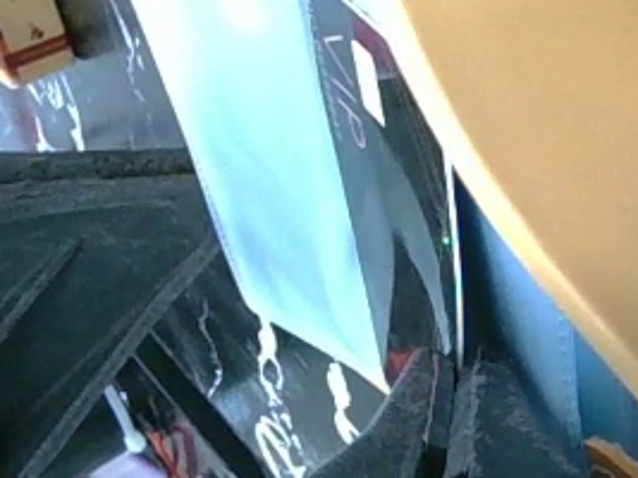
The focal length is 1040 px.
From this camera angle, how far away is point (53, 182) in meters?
0.22

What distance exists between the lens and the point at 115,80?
0.913 ft

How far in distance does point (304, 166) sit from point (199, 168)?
0.04 m

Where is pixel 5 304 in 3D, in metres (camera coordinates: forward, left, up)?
(0.215, 0.059, -0.013)

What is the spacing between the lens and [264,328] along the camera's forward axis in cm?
27.5

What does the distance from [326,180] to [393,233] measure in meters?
0.02

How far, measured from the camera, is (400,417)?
0.370 feet

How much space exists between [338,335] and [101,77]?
0.12 meters

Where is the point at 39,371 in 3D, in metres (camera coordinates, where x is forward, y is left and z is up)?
(0.223, 0.055, -0.027)

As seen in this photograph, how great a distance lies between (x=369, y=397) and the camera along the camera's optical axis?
0.23 meters

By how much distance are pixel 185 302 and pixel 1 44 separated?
0.299 feet

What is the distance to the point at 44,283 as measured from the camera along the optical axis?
0.707ft

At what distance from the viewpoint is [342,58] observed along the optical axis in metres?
0.15

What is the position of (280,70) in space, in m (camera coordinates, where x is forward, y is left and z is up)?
(0.173, 0.005, 0.027)

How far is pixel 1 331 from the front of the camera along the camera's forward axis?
0.684 ft

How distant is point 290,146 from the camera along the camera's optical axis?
182 millimetres
